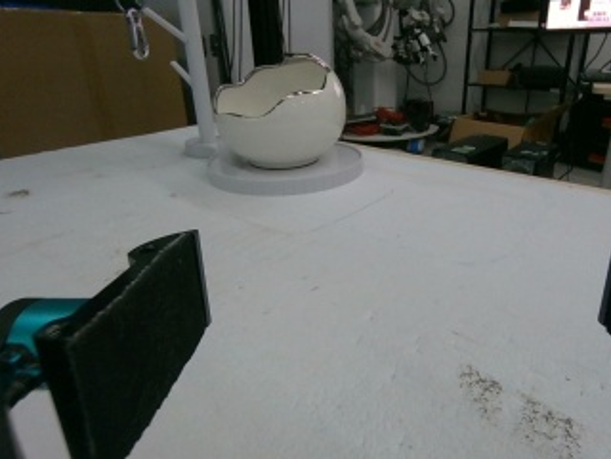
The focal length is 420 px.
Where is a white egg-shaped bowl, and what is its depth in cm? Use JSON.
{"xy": [281, 109], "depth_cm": 37.1}
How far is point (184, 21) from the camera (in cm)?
47.5
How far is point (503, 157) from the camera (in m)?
1.686
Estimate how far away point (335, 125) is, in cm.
40.8
